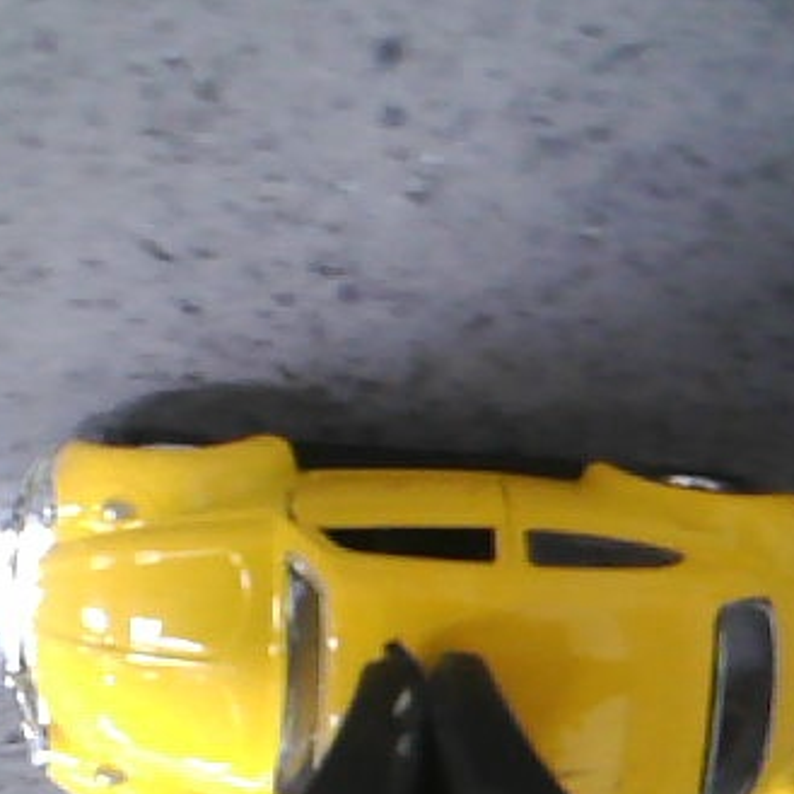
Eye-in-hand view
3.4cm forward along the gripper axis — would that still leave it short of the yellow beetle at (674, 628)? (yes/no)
no

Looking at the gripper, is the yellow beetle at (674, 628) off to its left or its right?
right

